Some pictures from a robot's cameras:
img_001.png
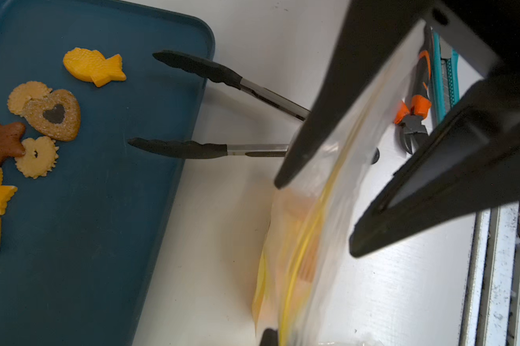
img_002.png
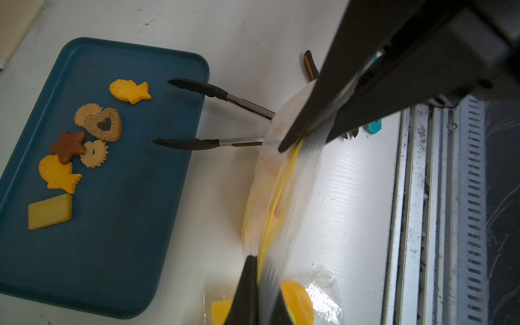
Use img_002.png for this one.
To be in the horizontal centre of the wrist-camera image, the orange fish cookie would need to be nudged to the right.
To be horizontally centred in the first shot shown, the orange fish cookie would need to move right.
